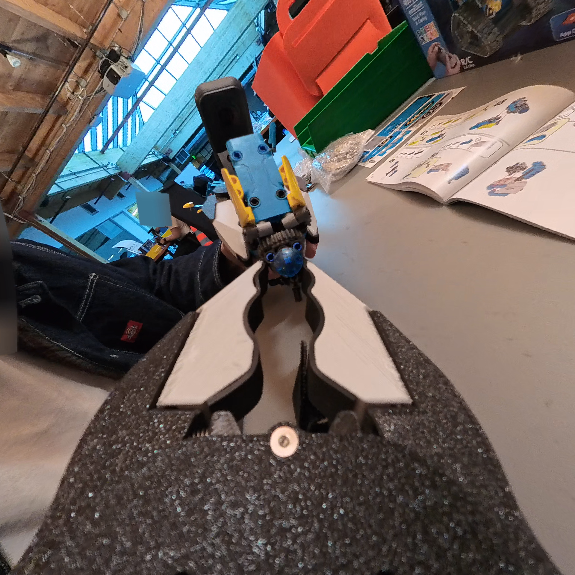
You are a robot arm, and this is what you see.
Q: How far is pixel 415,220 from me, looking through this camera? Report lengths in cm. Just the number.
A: 25.4
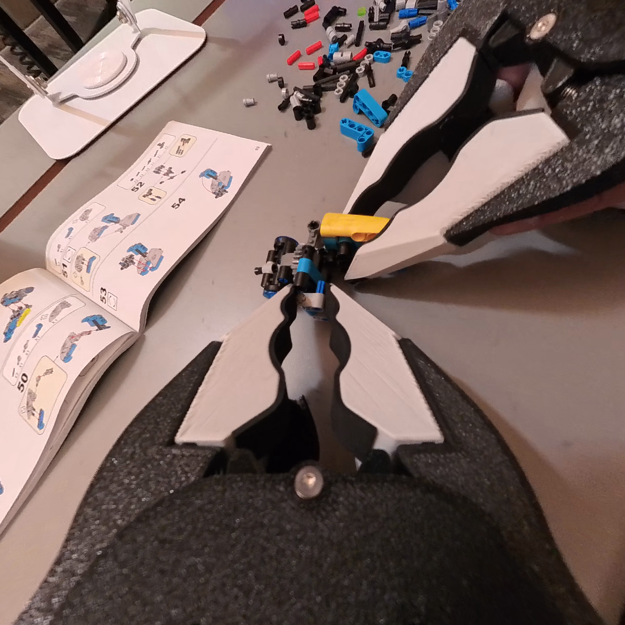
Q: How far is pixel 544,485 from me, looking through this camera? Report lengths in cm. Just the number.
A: 11.7
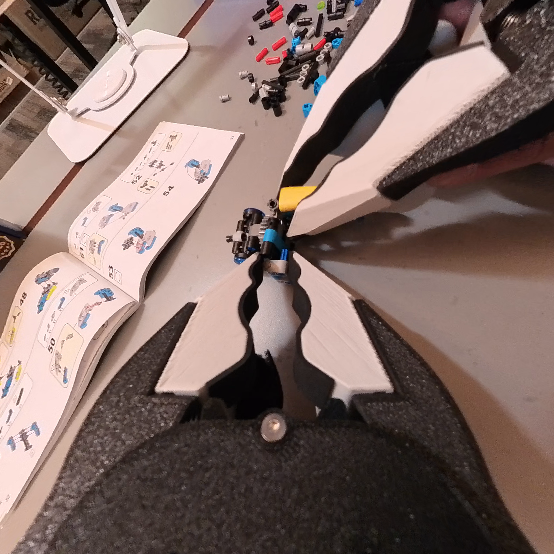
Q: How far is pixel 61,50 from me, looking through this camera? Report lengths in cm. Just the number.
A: 233.4
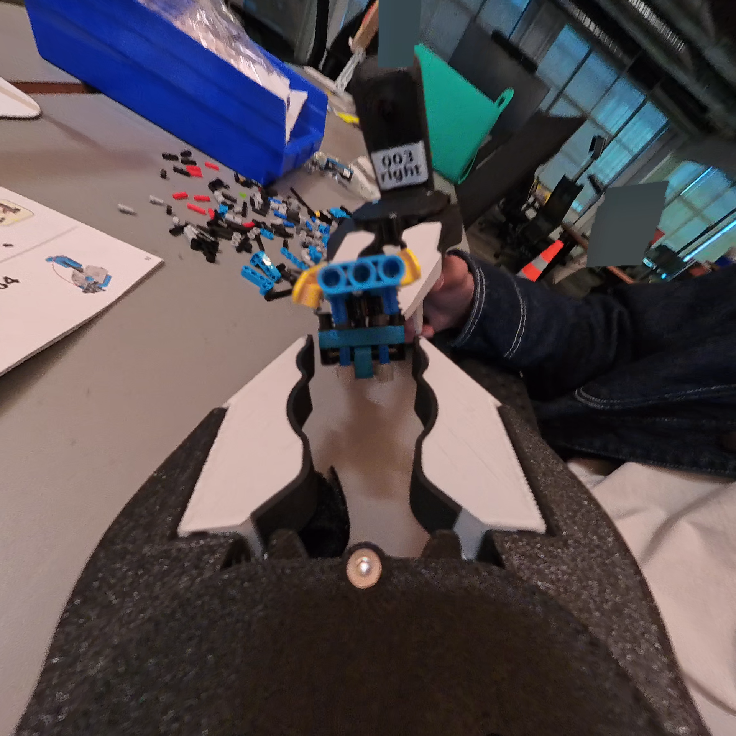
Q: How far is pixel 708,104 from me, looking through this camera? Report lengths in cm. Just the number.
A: 397.5
